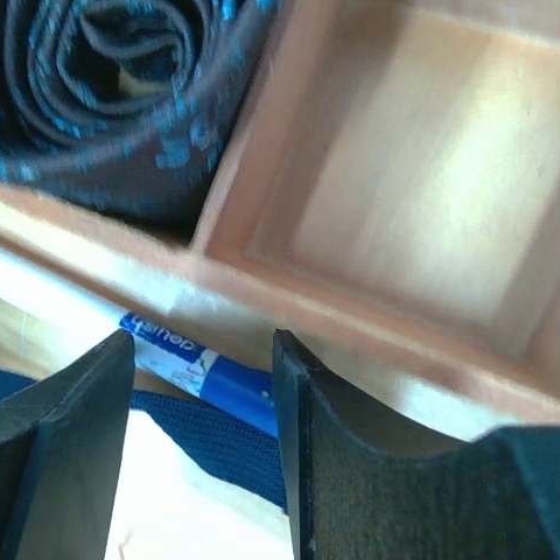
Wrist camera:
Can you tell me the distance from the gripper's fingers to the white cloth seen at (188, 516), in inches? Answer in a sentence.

Distance is 2.4 inches.

